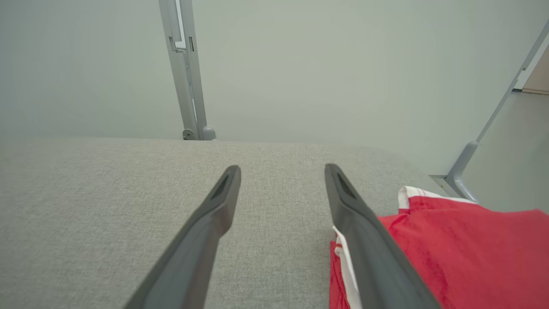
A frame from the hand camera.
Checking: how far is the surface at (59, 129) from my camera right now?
66.5 cm
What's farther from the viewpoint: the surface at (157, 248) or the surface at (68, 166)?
the surface at (68, 166)
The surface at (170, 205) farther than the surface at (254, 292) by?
6.9 cm
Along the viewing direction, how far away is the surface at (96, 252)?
19.2 cm
